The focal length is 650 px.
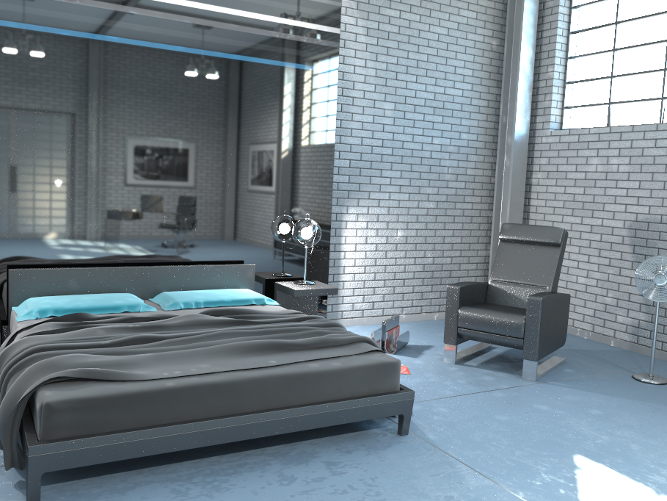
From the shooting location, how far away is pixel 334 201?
19.9ft

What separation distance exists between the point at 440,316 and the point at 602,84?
279 cm

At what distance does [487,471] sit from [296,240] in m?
2.76

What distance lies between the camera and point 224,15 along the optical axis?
17.1 feet

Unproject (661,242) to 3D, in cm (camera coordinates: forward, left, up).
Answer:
(554, -281, 7)

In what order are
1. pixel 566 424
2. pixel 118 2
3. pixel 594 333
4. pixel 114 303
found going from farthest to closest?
pixel 594 333 → pixel 118 2 → pixel 114 303 → pixel 566 424

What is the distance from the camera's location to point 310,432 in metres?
3.59

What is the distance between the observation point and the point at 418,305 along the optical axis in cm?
667

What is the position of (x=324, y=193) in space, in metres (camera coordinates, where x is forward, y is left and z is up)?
(5.82, 0.08, 0.51)

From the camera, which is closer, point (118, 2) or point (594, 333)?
point (118, 2)

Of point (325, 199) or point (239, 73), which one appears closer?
point (239, 73)

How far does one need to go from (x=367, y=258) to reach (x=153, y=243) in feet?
6.92

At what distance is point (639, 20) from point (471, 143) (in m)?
1.89

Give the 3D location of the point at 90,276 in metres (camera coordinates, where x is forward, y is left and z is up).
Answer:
(4.79, 1.78, -0.19)

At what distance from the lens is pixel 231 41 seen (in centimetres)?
525

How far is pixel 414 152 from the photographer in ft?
21.1

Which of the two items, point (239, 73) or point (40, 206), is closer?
point (40, 206)

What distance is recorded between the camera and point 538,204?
6.75 m

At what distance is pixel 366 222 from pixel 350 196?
309mm

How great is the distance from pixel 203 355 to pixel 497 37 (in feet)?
16.4

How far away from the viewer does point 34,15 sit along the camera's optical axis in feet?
14.9

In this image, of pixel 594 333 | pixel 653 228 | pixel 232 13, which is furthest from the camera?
pixel 594 333

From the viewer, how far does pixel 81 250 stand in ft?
16.0
